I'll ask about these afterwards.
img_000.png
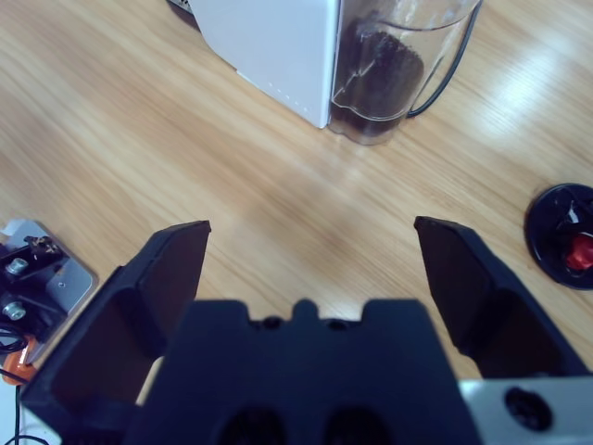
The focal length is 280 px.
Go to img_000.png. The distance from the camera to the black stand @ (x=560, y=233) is 26.9 cm.
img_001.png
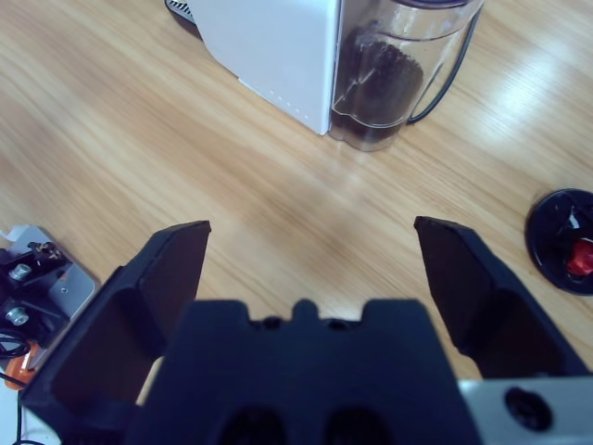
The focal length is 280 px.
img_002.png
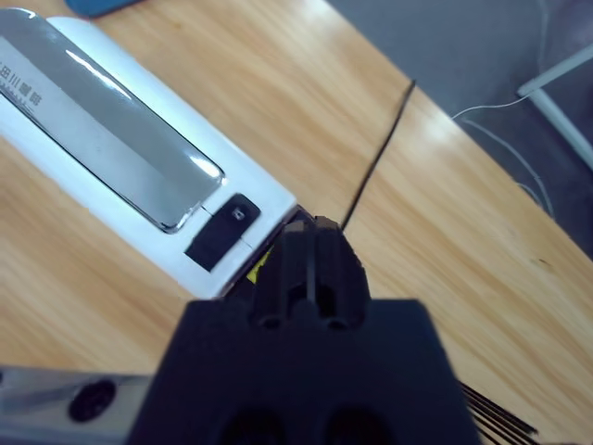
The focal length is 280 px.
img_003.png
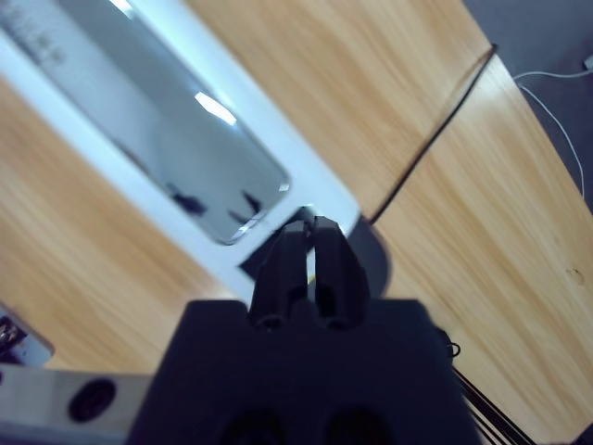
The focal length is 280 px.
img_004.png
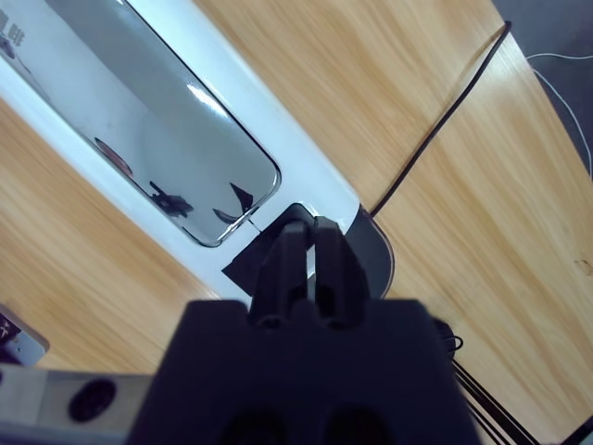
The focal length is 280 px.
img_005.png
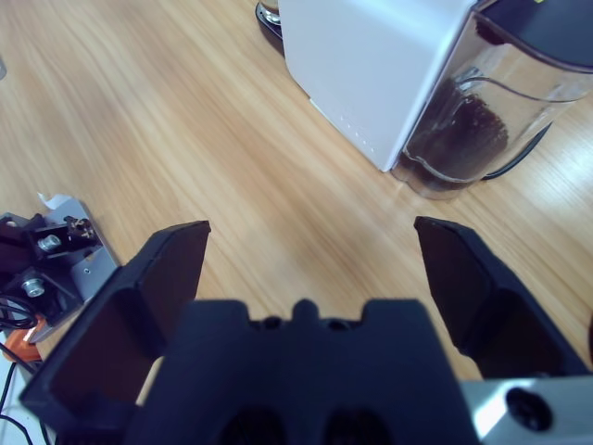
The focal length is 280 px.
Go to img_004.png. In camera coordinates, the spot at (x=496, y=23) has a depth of 32.9 cm.
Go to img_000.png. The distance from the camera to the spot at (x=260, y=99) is 31.3 cm.
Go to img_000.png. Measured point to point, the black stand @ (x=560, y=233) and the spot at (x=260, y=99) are 34.4 cm apart.
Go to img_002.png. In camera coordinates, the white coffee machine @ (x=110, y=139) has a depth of 15.7 cm.
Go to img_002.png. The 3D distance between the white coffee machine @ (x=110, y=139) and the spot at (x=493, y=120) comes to 167.2 cm.
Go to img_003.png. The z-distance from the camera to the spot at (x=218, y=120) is 12.9 cm.
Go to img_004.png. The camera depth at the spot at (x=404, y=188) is 35.7 cm.
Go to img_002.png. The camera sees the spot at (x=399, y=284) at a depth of 41.4 cm.
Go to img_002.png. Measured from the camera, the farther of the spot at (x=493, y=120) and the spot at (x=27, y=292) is the spot at (x=493, y=120).
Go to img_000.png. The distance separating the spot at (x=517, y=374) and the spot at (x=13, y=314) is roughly 36.0 cm.
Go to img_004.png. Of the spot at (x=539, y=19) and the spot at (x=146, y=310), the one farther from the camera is the spot at (x=539, y=19).
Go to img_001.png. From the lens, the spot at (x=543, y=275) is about 27.3 cm away.
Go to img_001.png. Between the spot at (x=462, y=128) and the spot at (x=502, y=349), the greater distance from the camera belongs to the spot at (x=462, y=128).
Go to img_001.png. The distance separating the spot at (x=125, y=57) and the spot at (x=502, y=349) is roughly 45.4 cm.
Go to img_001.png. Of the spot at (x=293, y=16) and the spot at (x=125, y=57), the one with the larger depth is the spot at (x=125, y=57).
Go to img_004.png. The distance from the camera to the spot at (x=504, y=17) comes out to 104.9 cm.
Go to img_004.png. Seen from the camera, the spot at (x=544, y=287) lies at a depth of 41.4 cm.
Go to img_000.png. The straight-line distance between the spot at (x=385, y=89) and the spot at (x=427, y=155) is 11.0 cm.
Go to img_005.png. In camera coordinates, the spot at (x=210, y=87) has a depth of 32.8 cm.
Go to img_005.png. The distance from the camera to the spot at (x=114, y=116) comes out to 32.3 cm.
